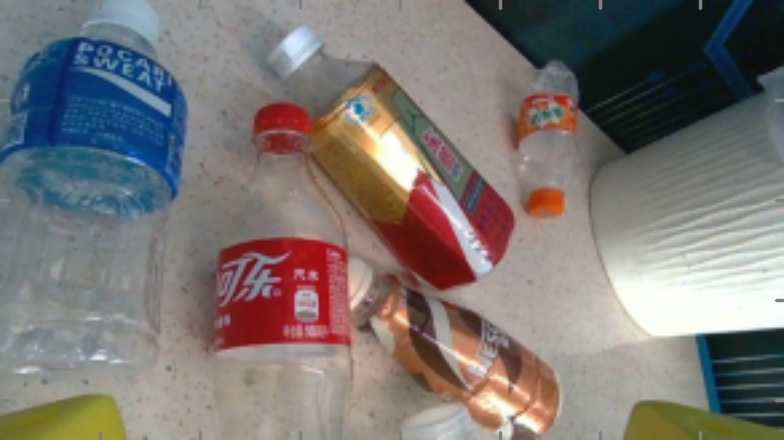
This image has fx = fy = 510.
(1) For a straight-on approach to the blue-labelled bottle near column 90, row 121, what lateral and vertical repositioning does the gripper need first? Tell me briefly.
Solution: It needs 0.098 metres left and 0.030 metres up.
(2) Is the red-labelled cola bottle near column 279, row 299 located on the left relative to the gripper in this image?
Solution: yes
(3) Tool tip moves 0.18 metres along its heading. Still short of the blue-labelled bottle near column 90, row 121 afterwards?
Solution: no
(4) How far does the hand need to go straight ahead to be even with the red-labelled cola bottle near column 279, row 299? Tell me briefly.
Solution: Around 0.108 metres to go.
